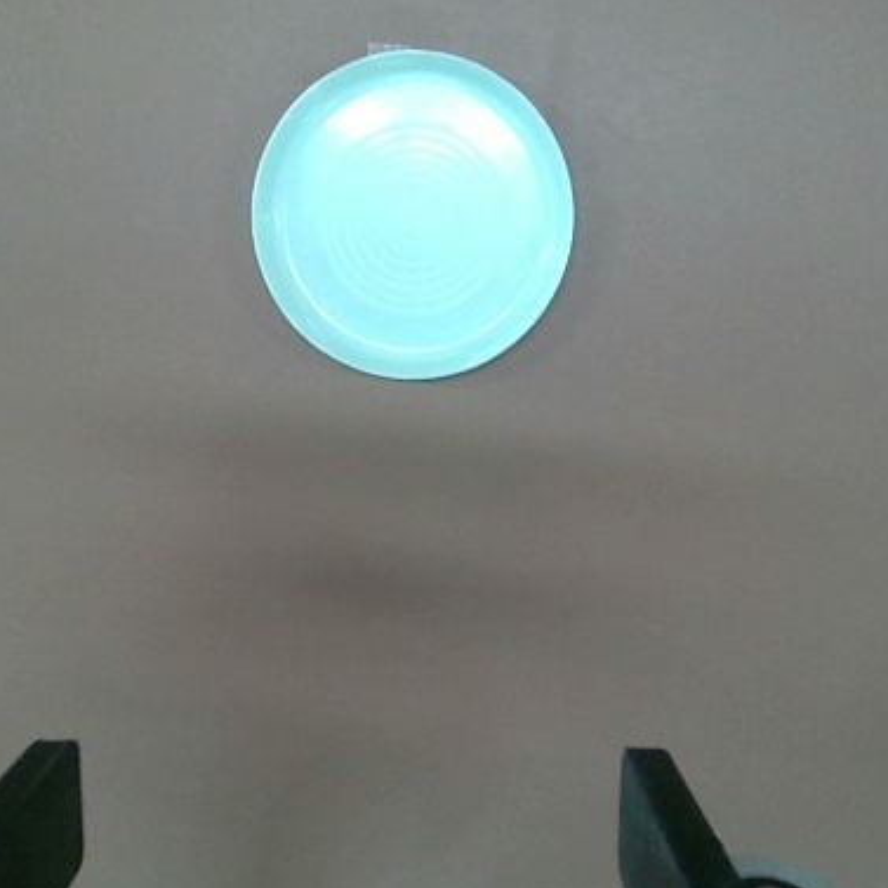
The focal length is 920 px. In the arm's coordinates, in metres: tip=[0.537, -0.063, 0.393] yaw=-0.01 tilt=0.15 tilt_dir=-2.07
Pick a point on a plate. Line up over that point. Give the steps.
Plate: pixel (411, 199)
Where the gripper would land: (438, 380)
Error right in the picture ≈ -0.015 m
Error up in the picture ≈ 0.107 m
Picture right, in the arm's axes = (cos(yaw), sin(yaw)) = (cos(-0.01), sin(-0.01)) = (1.000, -0.010)
Picture up, in the arm's axes = (-sin(yaw), cos(yaw)) = (0.010, 1.000)
Move = error right × picture right + error up × picture up = -0.015 × (1.000, -0.010) + 0.107 × (0.010, 1.000) = (-0.014, 0.107) m
Target = tip + move = (0.537, -0.063) + (-0.014, 0.107) = (0.523, 0.044) m
Length of the move = √((-0.014)² + 0.107²) = 0.108 m
Already lined up (within 0.02 m)? 0.108 ≥ 0.02, so no
